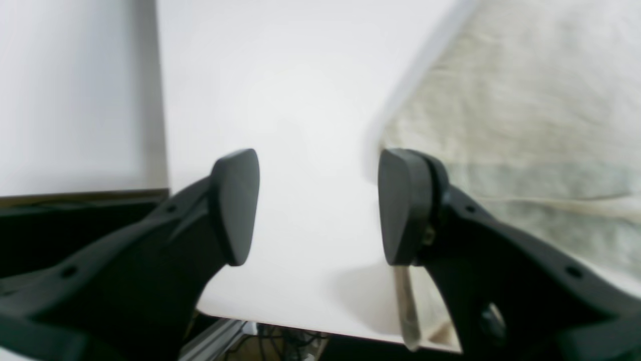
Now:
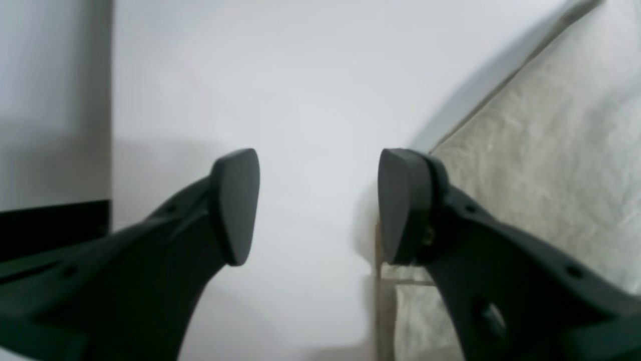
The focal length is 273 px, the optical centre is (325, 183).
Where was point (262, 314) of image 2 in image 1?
[292, 248]
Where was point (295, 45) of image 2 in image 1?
[304, 17]
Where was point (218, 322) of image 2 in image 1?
[256, 259]
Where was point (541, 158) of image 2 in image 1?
[525, 74]
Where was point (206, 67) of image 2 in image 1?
[237, 49]
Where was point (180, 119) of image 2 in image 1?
[219, 94]
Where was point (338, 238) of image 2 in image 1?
[351, 172]
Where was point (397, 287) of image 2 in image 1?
hidden
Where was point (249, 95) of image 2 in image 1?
[271, 65]
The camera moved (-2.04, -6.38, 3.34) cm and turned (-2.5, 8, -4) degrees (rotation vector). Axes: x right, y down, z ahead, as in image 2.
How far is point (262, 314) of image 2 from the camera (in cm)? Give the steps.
Match in image 1: (292, 248)
Lens distortion: small
Without the rotation = (292, 248) rotated by (2.5, -8, 4) degrees = (249, 233)
Disparity in y = 233 − 314 = -81 px
Pixels from centre = 233 − 183 = 50 px
Depth = (focal length × move down − pixels from centre × move ahead) / disparity = (273 × (-6.38) − 50 × 3.34) / (-81) = (-1741.74 − 167) / (-81) = -1908.74 / (-81) = 23.6 cm
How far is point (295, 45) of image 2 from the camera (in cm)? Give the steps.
Match in image 1: (304, 17)
Lens distortion: small
Without the rotation = (304, 17) rotated by (2.5, -8, 4) degrees = (277, -5)
Disparity in y = -5 − 45 = -50 px
Pixels from centre = -5 − 183 = -188 px
Depth = (focal length × move down − pixels from centre × move ahead) / disparity = (273 × (-6.38) − (-188) × 3.34) / (-50) = (-1741.74 − (-627.92)) / (-50) = -1113.82 / (-50) = 22.3 cm
